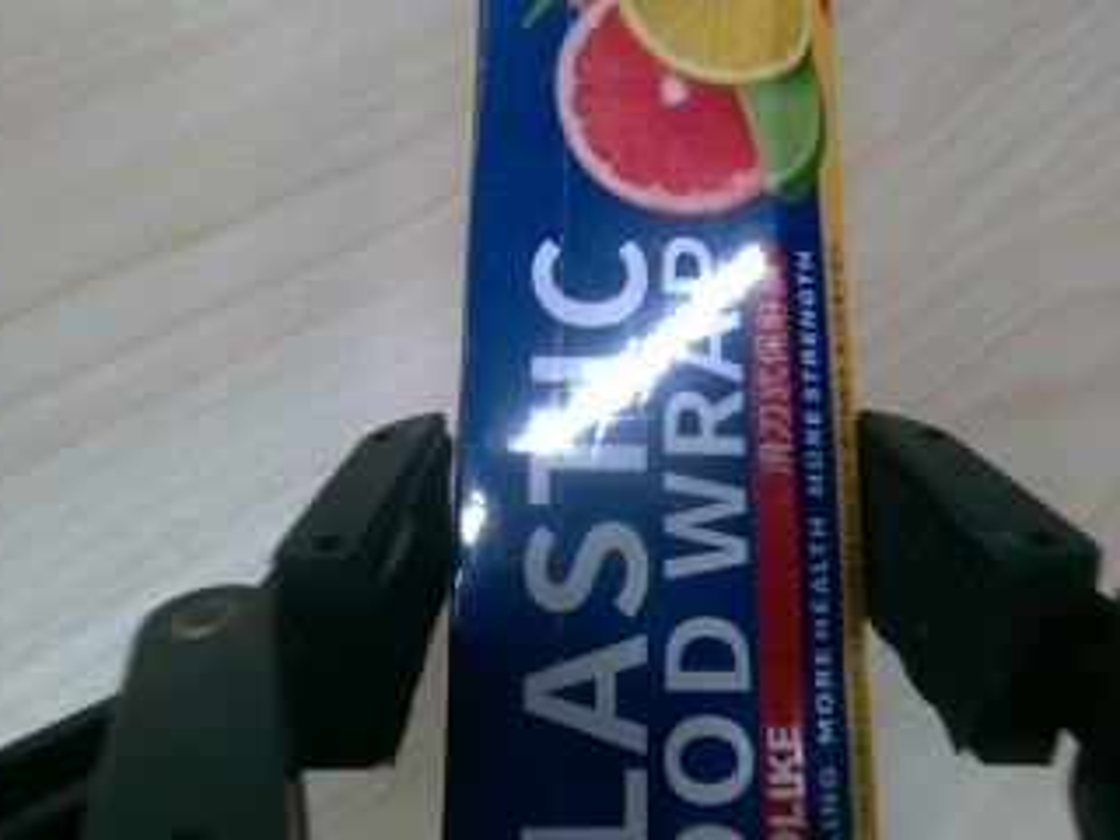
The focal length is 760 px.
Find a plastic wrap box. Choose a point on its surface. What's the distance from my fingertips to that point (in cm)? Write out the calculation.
Where the fingertips would meet: pixel (642, 470), depth ≈ 11.4 cm
Plastic wrap box: pixel (649, 435), depth ≈ 7.9 cm
Forward = object depth − fingertip depth = 7.9 − 11.4 = -3.5 cm
Right of the fingertips ≈ -0.2 cm
Down from the fingertips ≈ -0.6 cm
Total distance = √(forward² + right² + down²) = √((-3.5)² + (-0.2)² + (-0.6)²) = 3.6 cm
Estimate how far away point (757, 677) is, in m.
0.076
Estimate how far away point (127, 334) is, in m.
0.134
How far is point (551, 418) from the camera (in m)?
0.080
